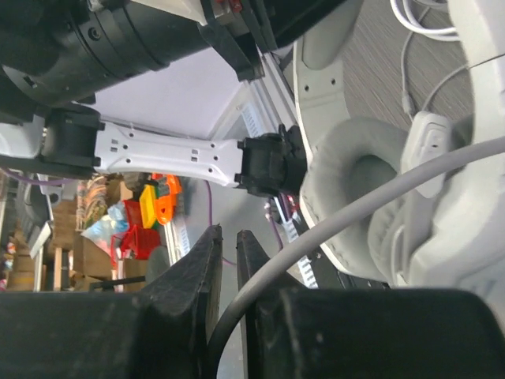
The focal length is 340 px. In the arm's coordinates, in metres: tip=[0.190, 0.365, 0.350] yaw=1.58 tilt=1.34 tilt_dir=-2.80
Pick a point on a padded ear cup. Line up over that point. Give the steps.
Padded ear cup: pixel (340, 179)
Going straight down, the gripper lands at: (503, 269)
Error right in the image: about -0.011 m
Error up in the image: about 0.049 m
Image right, in the arm's axes = (cos(yaw), sin(yaw)) = (cos(1.58), sin(1.58)) = (-0.009, 1.000)
Image up, in the arm's axes = (-sin(yaw), cos(yaw)) = (-1.000, -0.009)
Move = error right * image right + error up * image up = -0.011 * (-0.009, 1.000) + 0.049 * (-1.000, -0.009) = (-0.049, -0.011) m
Goal = tip + move = (0.190, 0.365) + (-0.049, -0.011) = (0.141, 0.354) m
Length of the move = sqrt((-0.049)^2 + (-0.011)^2) = 0.050 m
Already lined up (within 0.02 m)? 0.050 >= 0.02, so no
